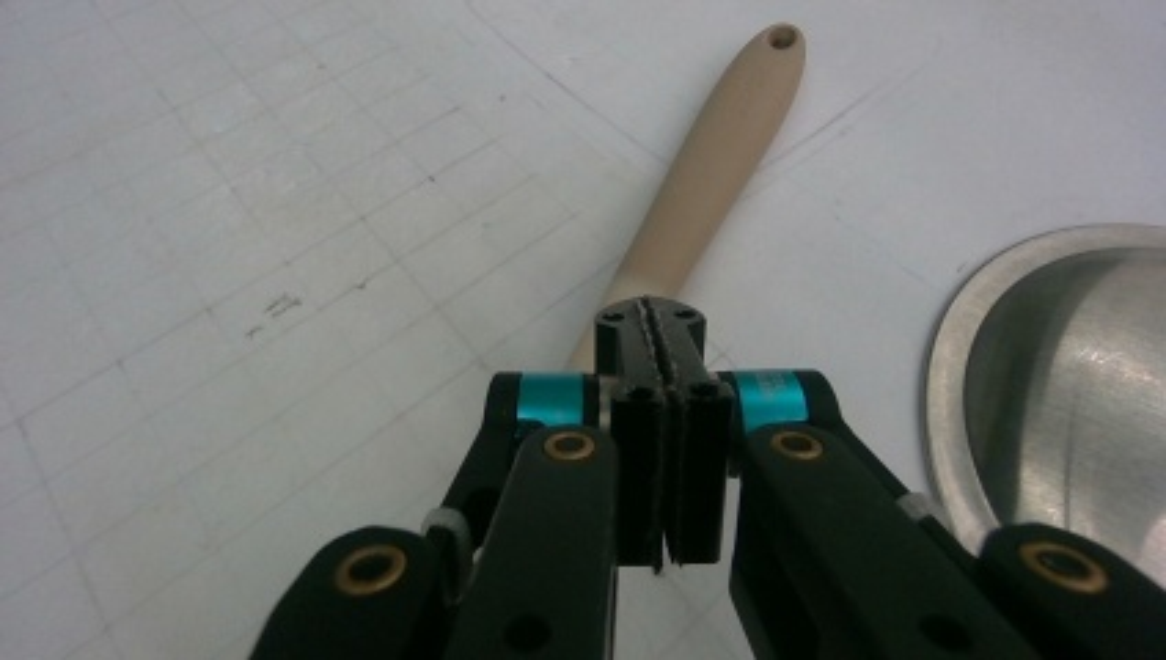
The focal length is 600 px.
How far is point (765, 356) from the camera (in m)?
0.15
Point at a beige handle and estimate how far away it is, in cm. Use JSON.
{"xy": [746, 105], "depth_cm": 18.2}
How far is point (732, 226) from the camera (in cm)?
17.1
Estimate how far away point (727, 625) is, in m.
0.12
